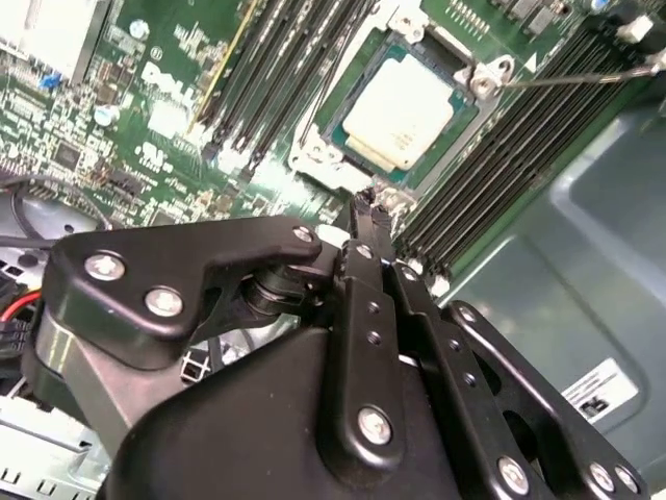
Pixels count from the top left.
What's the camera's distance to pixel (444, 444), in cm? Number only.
7.5

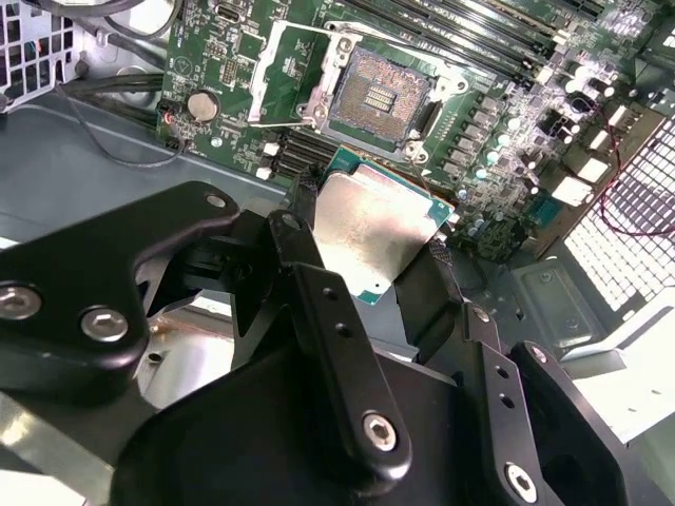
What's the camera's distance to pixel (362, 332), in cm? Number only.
8.2

